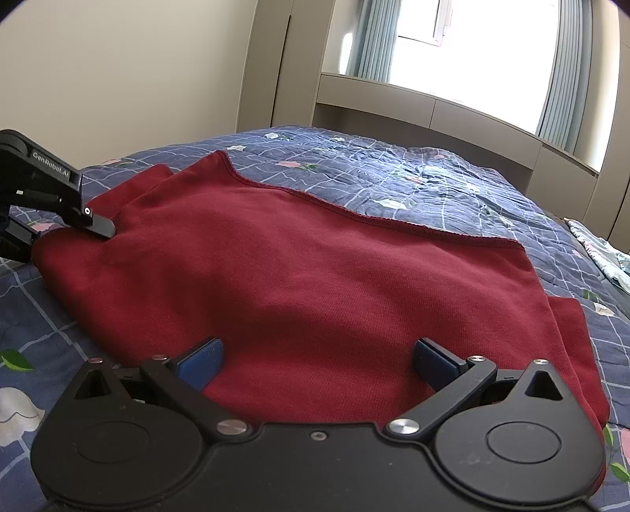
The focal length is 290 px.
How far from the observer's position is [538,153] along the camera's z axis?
1242mm

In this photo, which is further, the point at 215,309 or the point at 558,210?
the point at 558,210

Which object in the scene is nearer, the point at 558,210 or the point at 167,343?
the point at 167,343

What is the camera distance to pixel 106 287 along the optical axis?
13.8cm

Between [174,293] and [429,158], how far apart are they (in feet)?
3.456

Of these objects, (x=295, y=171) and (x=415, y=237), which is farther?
(x=295, y=171)

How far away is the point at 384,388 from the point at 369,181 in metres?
0.483

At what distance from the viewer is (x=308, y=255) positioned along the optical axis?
19.5 centimetres

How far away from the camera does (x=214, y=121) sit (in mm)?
1581

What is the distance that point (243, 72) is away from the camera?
1596 millimetres

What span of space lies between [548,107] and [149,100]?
248.1cm

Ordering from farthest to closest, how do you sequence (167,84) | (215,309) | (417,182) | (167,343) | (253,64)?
(253,64), (167,84), (417,182), (215,309), (167,343)

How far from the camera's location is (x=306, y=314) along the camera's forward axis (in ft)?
0.477

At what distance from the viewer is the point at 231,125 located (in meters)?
1.752

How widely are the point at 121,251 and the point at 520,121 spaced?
2.333 metres

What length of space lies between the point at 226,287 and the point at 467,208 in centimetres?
45.4

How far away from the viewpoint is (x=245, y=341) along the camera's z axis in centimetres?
13.7

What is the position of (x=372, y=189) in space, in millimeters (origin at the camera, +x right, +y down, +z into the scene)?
(91, -139, 488)

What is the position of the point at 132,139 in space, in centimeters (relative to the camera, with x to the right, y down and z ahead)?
(-88.9, -62.0, 108.5)

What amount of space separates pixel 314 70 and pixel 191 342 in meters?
1.828

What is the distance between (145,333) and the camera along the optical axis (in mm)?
125

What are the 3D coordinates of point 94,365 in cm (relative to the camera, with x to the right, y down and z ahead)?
(-7.4, 3.1, 7.2)

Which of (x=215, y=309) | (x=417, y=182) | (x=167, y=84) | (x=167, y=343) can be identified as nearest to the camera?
(x=167, y=343)
